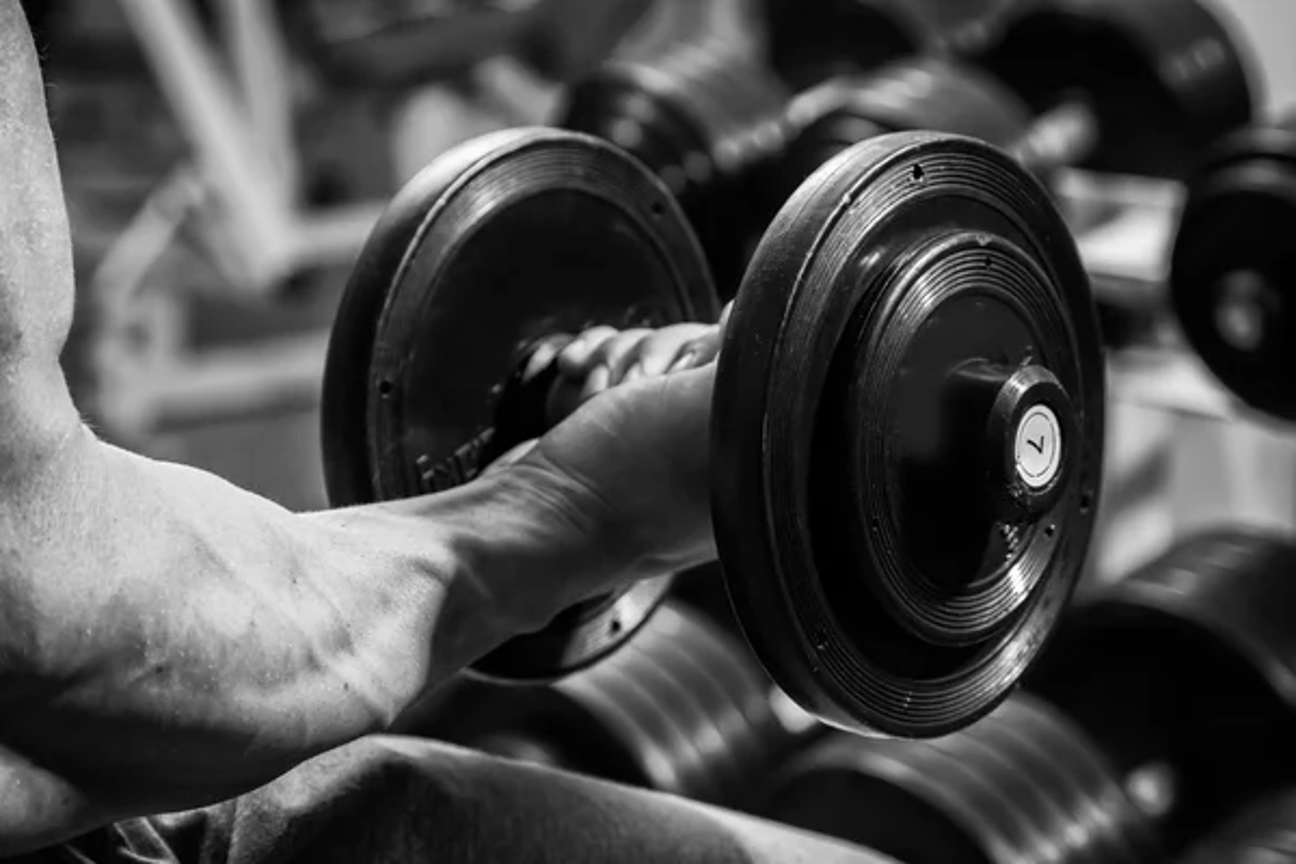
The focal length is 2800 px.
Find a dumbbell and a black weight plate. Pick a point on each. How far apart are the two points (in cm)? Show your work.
Dumbbell: at (808, 409), depth ≈ 92.9 cm
Black weight plate: at (871, 422), depth ≈ 93.9 cm
Difference across the image ≈ 2.2 cm
Depth difference = 93.9 - 92.9 = 1.0 cm
Total distance = √(difference across the image² + depth difference²) = √(2.2² + 1.0²) = 2.4 cm
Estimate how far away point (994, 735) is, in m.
1.302
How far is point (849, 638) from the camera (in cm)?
95.3
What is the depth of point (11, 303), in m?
0.814
